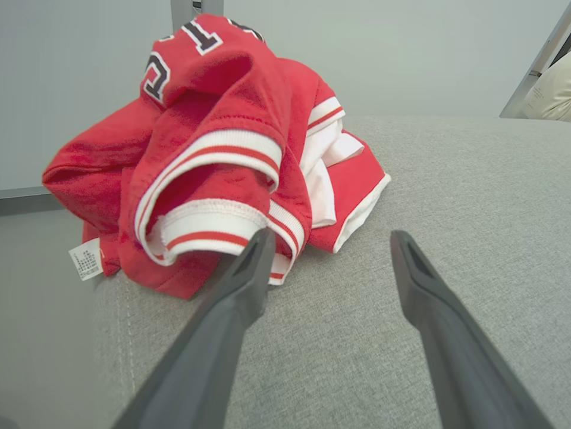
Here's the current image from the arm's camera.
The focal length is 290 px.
What is the depth value of the seat @ (507, 239) in inches? Tell me briefly.
Roughly 9.7 inches.

depth from camera for the small white label @ (85, 258)
Use inches. Tell me briefly.
Approximately 8.3 inches.

How far is the seat @ (507, 239) located from the small white label @ (85, 258) in inches? Tell me briefly.
Roughly 13.7 inches in a straight line.

is the clothing @ (220, 167) nearer to camera compared to the surface at (509, 263)
True or false?
true

The surface at (7, 376) is how far from the camera in inches? Tell me briefly.
Somewhere near 17.7 inches.

